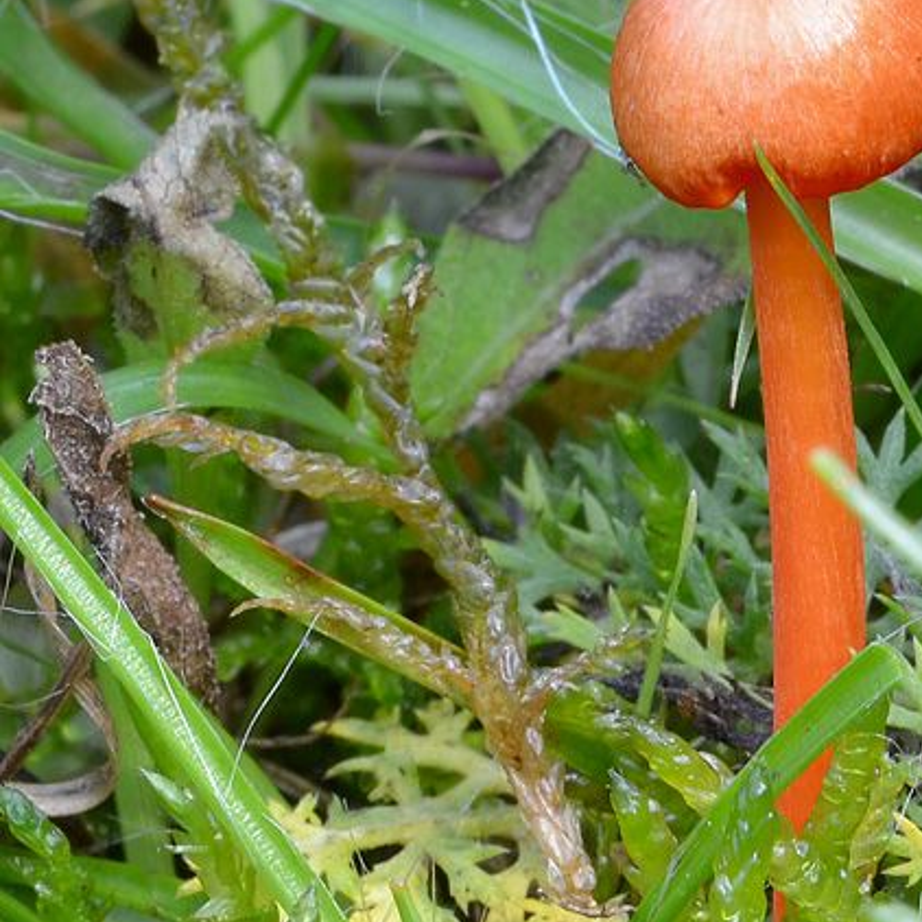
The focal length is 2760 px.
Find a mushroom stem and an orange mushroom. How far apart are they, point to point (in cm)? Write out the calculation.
Mushroom stem: pixel (794, 479), depth ≈ 11.5 cm
Orange mushroom: pixel (829, 127), depth ≈ 10.4 cm
Gap across the image ≈ 1.3 cm
Depth gap = 11.5 - 10.4 = 1.1 cm
Straight-line distance = sqrt(gap across the image^2 + depth gap^2) = sqrt(1.3^2 + 1.1^2) = 1.7 cm
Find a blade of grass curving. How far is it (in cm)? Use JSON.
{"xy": [687, 881], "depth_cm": 11.0}
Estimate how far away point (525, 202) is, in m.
0.147
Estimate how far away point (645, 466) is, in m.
0.132
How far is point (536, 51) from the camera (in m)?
0.143
